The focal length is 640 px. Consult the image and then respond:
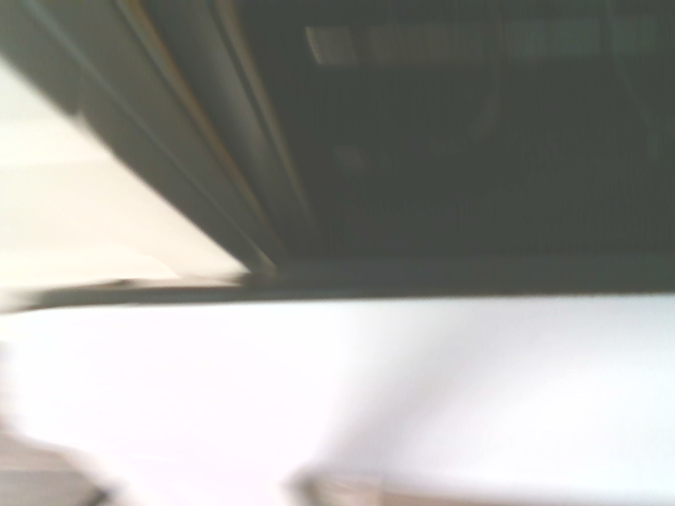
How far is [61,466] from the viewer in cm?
84.4

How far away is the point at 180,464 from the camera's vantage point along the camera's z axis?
80.6 cm

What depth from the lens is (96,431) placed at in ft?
2.66

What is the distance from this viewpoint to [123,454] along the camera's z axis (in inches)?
32.16

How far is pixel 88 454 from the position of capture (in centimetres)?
82.7

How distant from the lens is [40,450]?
840 millimetres

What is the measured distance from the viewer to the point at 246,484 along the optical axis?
2.624ft

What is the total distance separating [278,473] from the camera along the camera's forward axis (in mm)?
786

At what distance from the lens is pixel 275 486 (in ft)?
2.60
